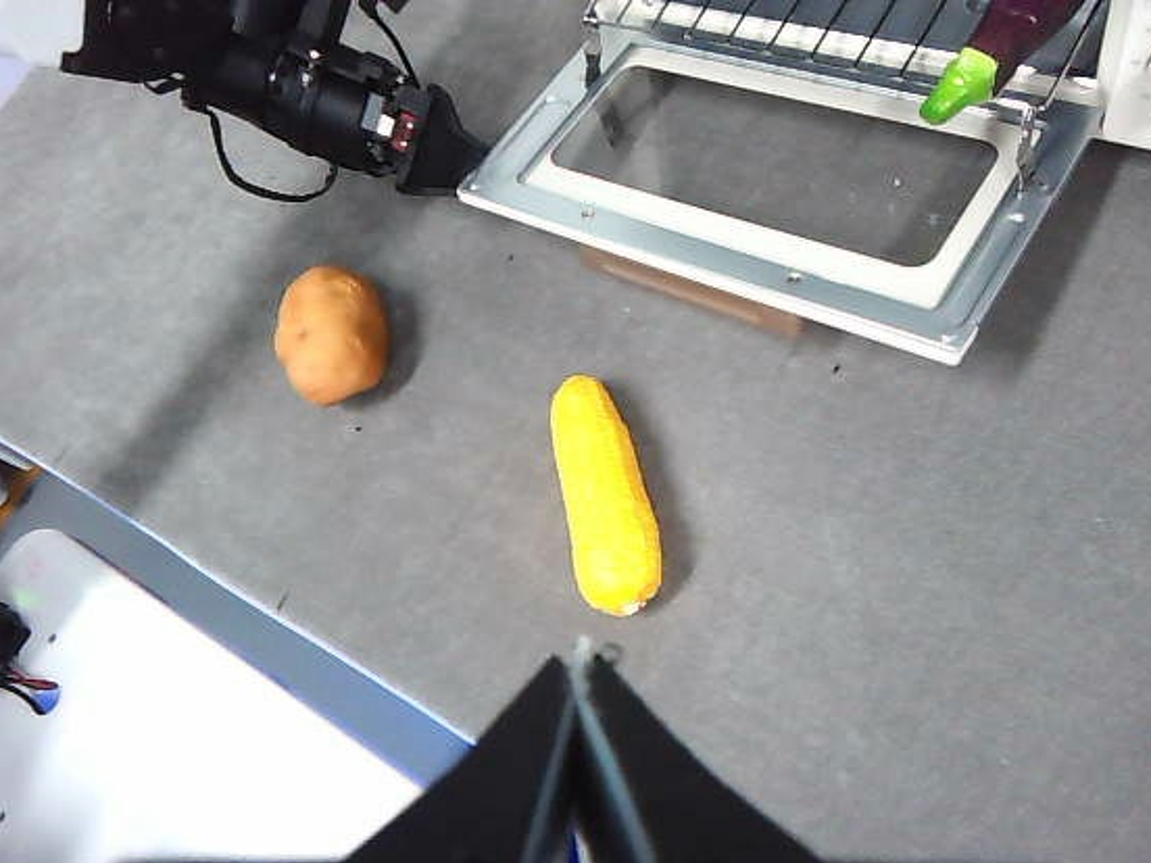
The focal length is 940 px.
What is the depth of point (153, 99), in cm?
76.6
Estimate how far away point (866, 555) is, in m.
0.45
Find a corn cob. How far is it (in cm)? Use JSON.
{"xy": [611, 520], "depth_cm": 45.2}
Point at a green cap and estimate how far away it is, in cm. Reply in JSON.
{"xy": [968, 78], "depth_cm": 40.4}
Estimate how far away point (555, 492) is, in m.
0.51
